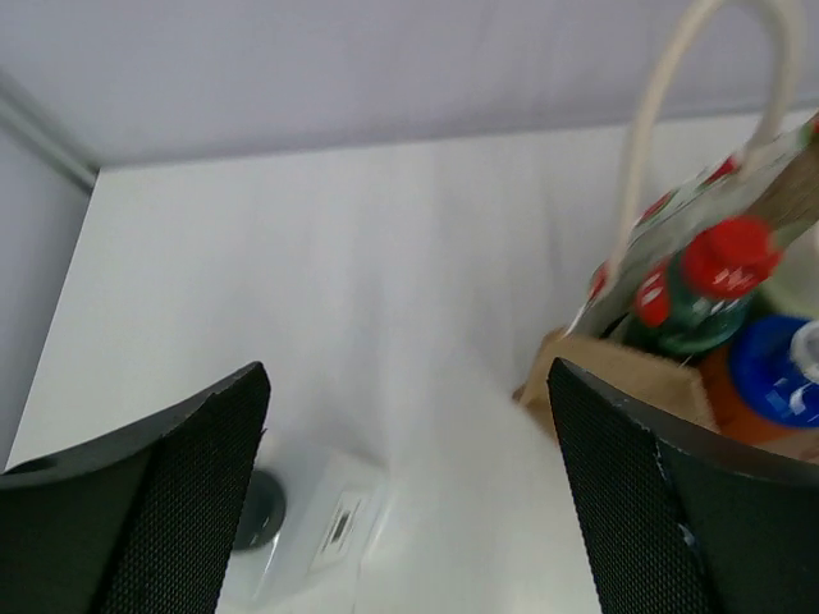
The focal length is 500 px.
Ignoring sideways offset, the red cap @ (732, 256) is ahead of the fingertips along the tool axis by six centimetres.
The TCP must translate sideways to align with the red cap @ (732, 256), by twelve centimetres right.
The bag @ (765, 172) lies roughly twenty-six centimetres from the fingertips.
